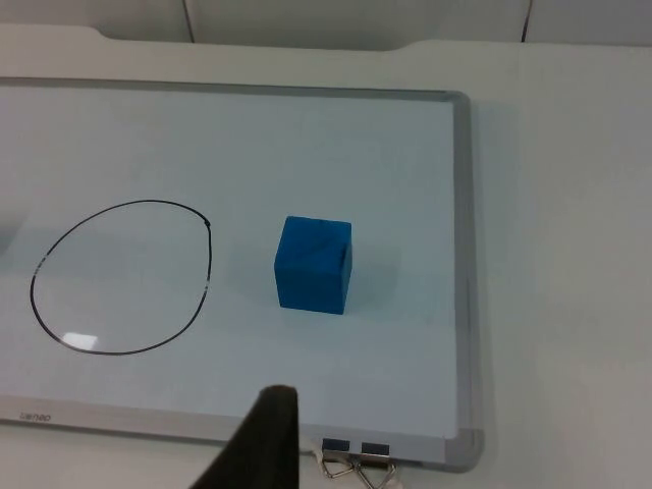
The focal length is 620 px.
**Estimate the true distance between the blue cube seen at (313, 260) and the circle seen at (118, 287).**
0.168 m.

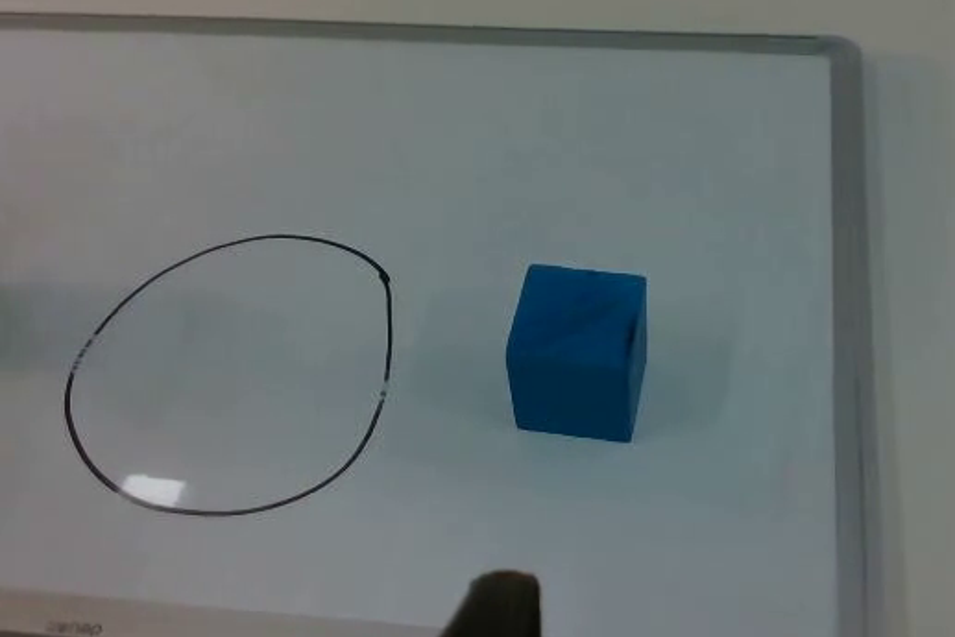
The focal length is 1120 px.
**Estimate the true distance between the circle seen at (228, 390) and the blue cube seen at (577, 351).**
0.168 m.

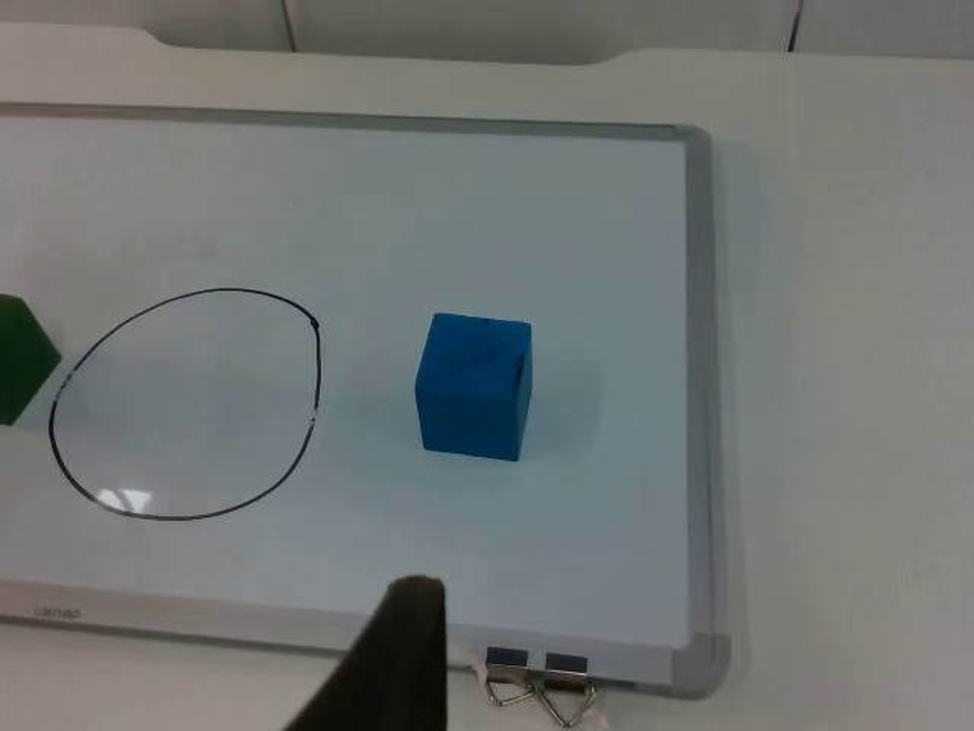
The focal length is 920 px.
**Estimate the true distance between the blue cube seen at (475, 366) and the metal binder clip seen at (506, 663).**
0.134 m.

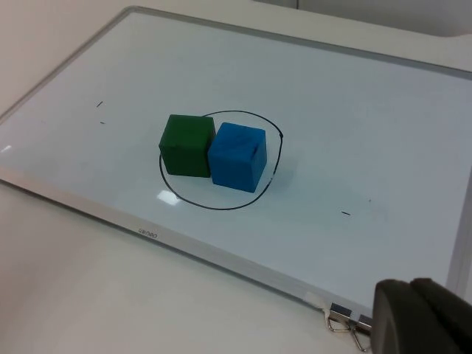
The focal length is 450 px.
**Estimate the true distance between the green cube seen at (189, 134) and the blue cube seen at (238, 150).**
0.062 m.

